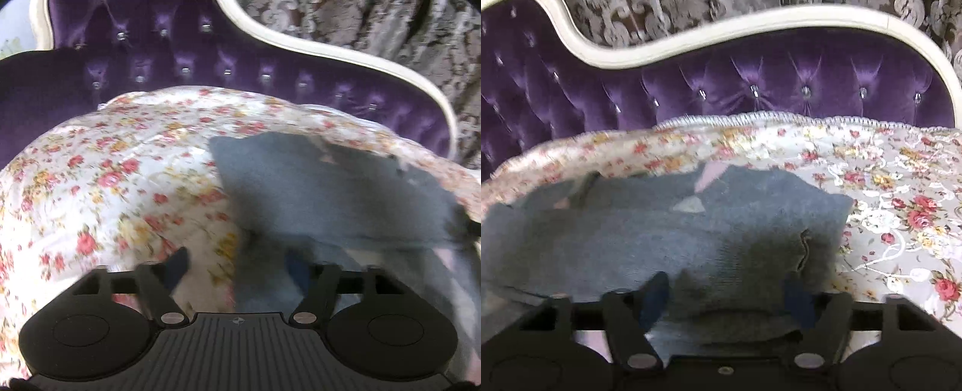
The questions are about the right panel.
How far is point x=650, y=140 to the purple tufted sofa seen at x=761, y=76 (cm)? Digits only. 19.7
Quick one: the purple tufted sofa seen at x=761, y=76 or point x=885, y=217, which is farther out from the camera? purple tufted sofa seen at x=761, y=76
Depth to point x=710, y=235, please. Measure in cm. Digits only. 20.8
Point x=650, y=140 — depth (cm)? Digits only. 39.9
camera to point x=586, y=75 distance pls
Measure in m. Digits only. 0.508
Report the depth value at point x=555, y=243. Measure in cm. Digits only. 22.9
